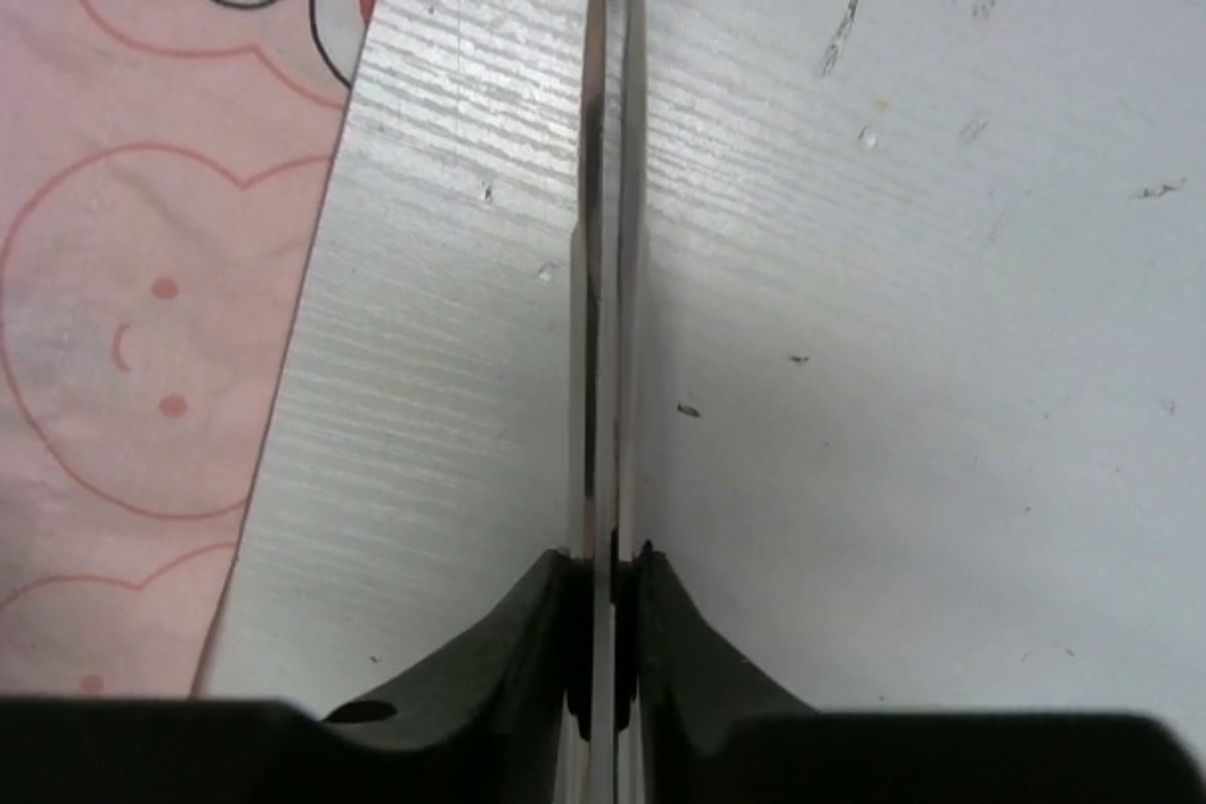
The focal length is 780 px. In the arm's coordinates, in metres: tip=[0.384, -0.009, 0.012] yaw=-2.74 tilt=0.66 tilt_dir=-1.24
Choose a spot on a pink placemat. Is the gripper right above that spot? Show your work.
Pink placemat: at (170, 122)
Where the gripper would land: (604, 569)
Error right in the image ≈ -0.071 m
Error up in the image ≈ 0.079 m
Image right, in the arm's axes = (cos(yaw), sin(yaw)) = (cos(-2.74), sin(-2.74)) = (-0.920, -0.391)
Image up, in the arm's axes = (-sin(yaw), cos(yaw)) = (0.391, -0.920)
Move = error right · image right + error up · image up = -0.071 · (-0.920, -0.391) + 0.079 · (0.391, -0.920) = (0.096, -0.045) m
New position = tip + move = (0.384, -0.009) + (0.096, -0.045) = (0.480, -0.054) m
Length of the move = √(0.096² + (-0.045)²) = 0.106 m
Lined up (within 0.02 m)? 0.106 ≥ 0.02, so no
